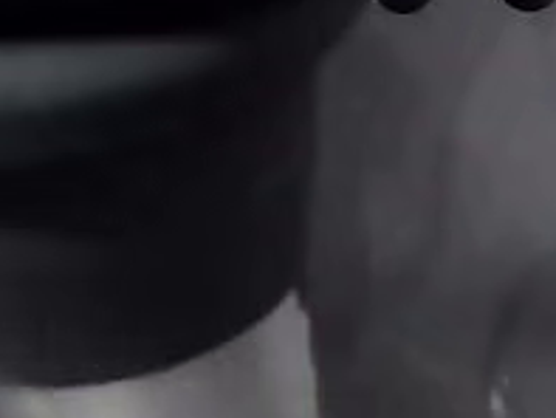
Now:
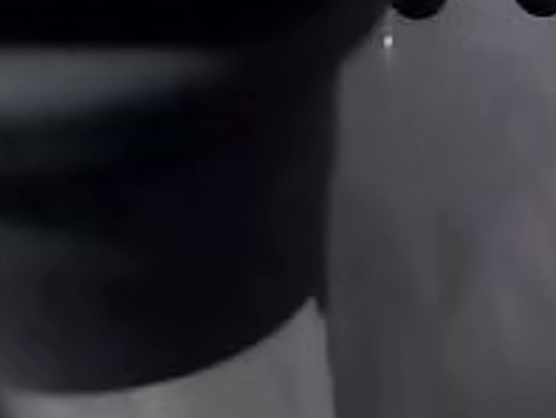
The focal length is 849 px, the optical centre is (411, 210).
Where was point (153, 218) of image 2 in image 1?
on the gripper
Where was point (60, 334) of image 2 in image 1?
on the gripper
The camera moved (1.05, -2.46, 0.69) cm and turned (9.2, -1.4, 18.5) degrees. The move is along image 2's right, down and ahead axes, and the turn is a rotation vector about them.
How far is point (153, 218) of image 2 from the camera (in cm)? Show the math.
Same point in image 1: it moves with the camera, so can't triangulate
Depth by eye ≈ 5.8 cm
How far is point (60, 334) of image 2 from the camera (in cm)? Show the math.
Same point in image 1: it moves with the camera, so can't triangulate
Depth by eye ≈ 6.1 cm
